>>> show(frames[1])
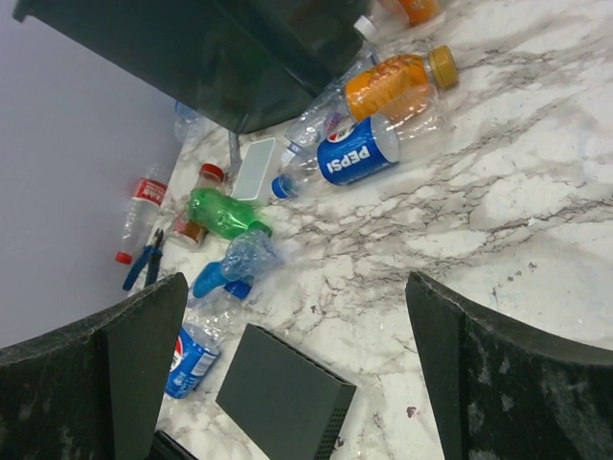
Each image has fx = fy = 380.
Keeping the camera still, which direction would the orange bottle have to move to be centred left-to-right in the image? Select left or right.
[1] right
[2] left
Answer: [2] left
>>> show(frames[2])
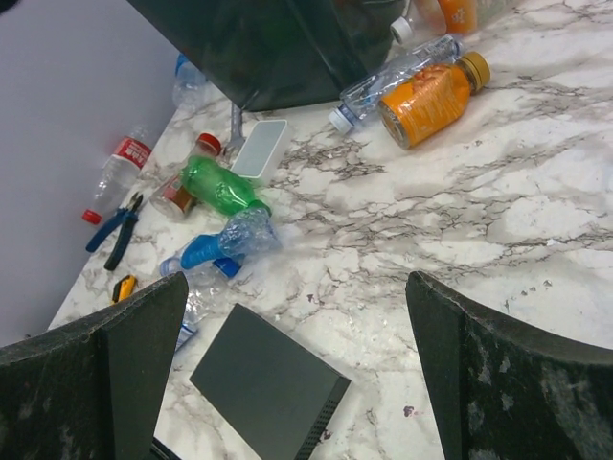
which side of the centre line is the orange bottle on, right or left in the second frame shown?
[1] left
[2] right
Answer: [2] right
